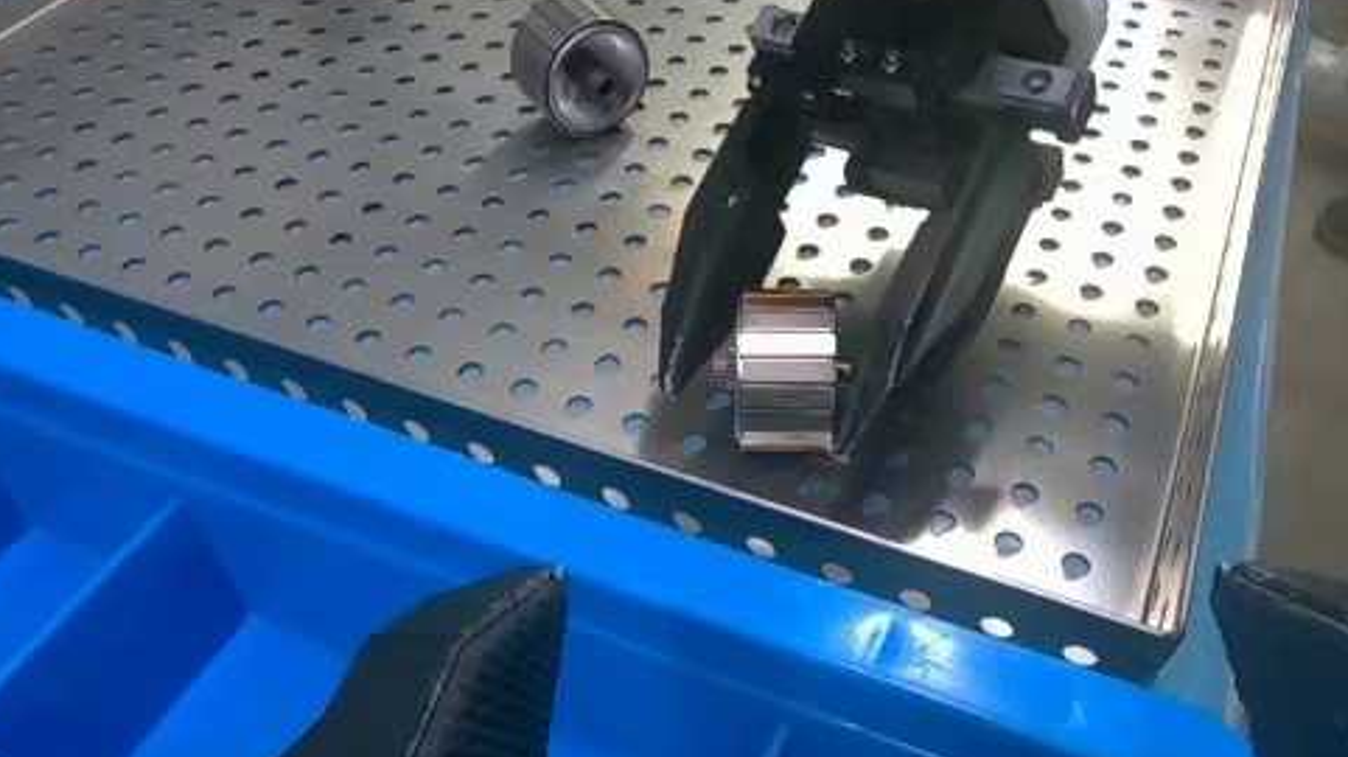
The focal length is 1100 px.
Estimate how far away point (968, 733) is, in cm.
13.9
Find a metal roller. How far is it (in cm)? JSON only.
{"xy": [578, 57], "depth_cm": 32.0}
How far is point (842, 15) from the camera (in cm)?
22.7
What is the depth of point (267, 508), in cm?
17.5
